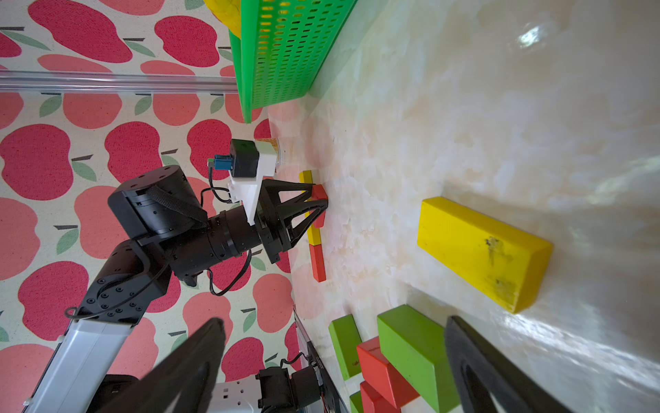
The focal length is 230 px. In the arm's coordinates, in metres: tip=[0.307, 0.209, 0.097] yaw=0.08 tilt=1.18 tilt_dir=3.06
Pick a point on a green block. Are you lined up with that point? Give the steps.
Green block: at (411, 336)
Where the gripper would land if it went straight down: (463, 284)
Error right in the picture ~ -0.023 m
Error up in the picture ~ -0.053 m
Picture right, in the arm's axes = (cos(yaw), sin(yaw)) = (cos(0.08), sin(0.08)) = (0.997, 0.080)
Picture up, in the arm's axes = (-sin(yaw), cos(yaw)) = (-0.080, 0.997)
Move = error right * picture right + error up * picture up = -0.023 * (0.997, 0.080) + (-0.053) * (-0.080, 0.997) = (-0.019, -0.055) m
Goal = tip + move = (0.307, 0.209) + (-0.019, -0.055) = (0.288, 0.154) m
Distance to move = sqrt((-0.019)**2 + (-0.055)**2) = 0.058 m
Lined up (within 0.02 m)? 0.058 >= 0.02, so no
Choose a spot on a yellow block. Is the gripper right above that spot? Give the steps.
Yellow block: at (498, 257)
Where the gripper would land if it went straight down: (463, 284)
Error right in the picture ~ 0.014 m
Error up in the picture ~ 0.023 m
Picture right, in the arm's axes = (cos(yaw), sin(yaw)) = (cos(0.08), sin(0.08)) = (0.997, 0.080)
Picture up, in the arm's axes = (-sin(yaw), cos(yaw)) = (-0.080, 0.997)
Move = error right * picture right + error up * picture up = 0.014 * (0.997, 0.080) + 0.023 * (-0.080, 0.997) = (0.012, 0.024) m
Goal = tip + move = (0.307, 0.209) + (0.012, 0.024) = (0.319, 0.233) m
Distance to move = sqrt(0.012**2 + 0.024**2) = 0.027 m
Lined up (within 0.02 m)? 0.027 >= 0.02, so no
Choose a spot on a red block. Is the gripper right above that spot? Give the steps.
Red block: at (381, 374)
Where the gripper would land if it went straight down: (463, 284)
Error right in the picture ~ -0.044 m
Error up in the picture ~ -0.110 m
Picture right, in the arm's axes = (cos(yaw), sin(yaw)) = (cos(0.08), sin(0.08)) = (0.997, 0.080)
Picture up, in the arm's axes = (-sin(yaw), cos(yaw)) = (-0.080, 0.997)
Move = error right * picture right + error up * picture up = -0.044 * (0.997, 0.080) + (-0.110) * (-0.080, 0.997) = (-0.035, -0.113) m
Goal = tip + move = (0.307, 0.209) + (-0.035, -0.113) = (0.272, 0.096) m
Distance to move = sqrt((-0.035)**2 + (-0.113)**2) = 0.118 m
Lined up (within 0.02 m)? 0.118 >= 0.02, so no
